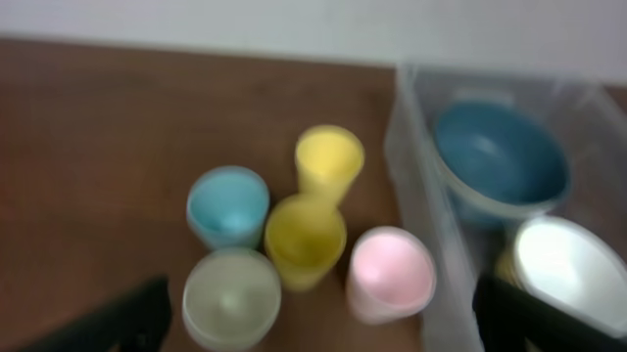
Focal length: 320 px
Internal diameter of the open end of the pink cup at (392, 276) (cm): 7 cm
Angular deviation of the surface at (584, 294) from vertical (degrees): 19°
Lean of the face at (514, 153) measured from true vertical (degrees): 22°
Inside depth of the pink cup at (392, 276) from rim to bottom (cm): 9 cm
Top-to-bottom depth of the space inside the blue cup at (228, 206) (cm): 7 cm
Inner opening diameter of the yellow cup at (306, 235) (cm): 7 cm
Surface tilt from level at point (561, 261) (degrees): 69°
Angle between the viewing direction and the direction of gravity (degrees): 36°
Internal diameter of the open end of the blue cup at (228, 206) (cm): 7 cm
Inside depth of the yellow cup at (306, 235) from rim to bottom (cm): 8 cm
